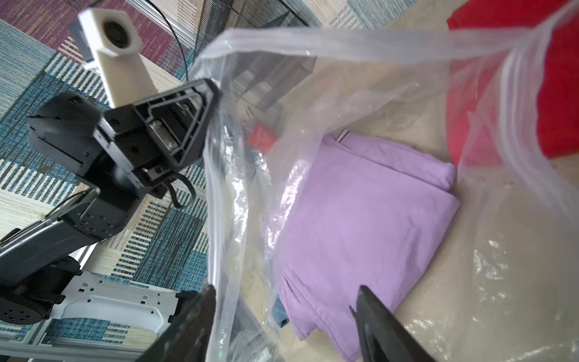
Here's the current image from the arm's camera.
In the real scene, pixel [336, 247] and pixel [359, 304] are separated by 20.2 centimetres, point to point.
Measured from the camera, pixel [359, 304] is 8.9 centimetres away.
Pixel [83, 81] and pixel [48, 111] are 65.8 centimetres apart.
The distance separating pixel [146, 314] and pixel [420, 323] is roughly 49.1 centimetres.
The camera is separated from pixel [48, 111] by 20.1 centimetres.
